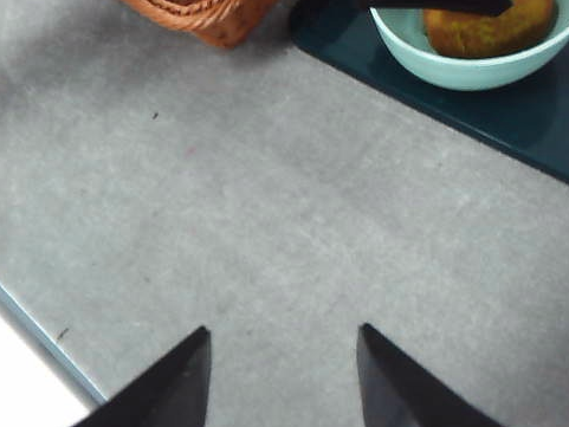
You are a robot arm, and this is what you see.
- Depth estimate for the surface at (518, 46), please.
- 0.301 meters
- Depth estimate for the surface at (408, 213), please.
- 0.309 meters
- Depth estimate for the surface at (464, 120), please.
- 0.320 meters
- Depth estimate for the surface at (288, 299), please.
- 0.306 meters
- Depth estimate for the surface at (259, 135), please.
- 0.354 meters
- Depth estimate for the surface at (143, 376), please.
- 0.096 meters
